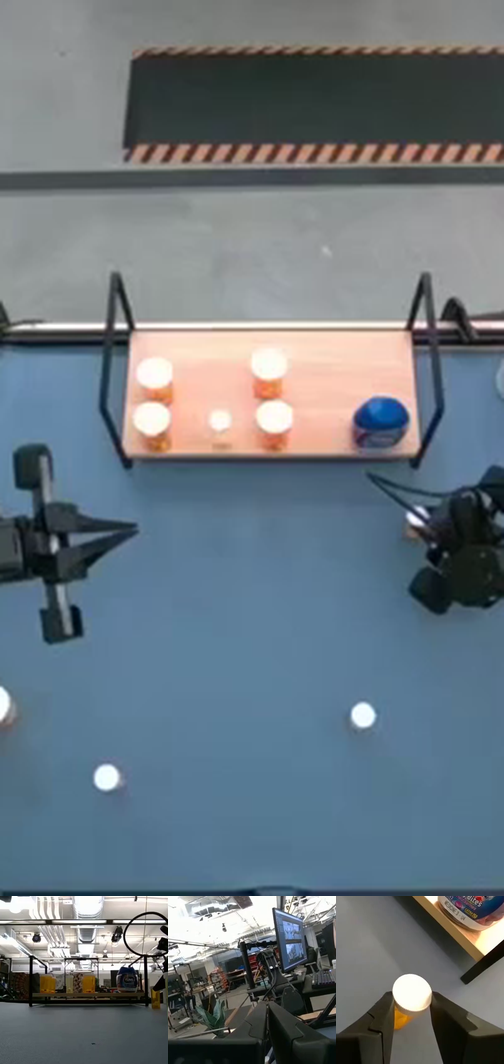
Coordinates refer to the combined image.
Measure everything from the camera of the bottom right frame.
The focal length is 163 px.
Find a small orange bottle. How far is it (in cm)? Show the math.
Pixel: (409, 1000)
Opposite edges: (411, 973), (413, 1017)
Span in the image = sqrt((413 - 411)^2 + (1017 - 973)^2) = 44 px
Physical span ≈ 2.8 cm
Distance = focal length * physical span / span in the image = 163 * 2.8 / 44 = 10.4 cm
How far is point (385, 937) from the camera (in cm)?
20.0
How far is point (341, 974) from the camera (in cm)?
16.3
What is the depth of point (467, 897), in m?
0.143
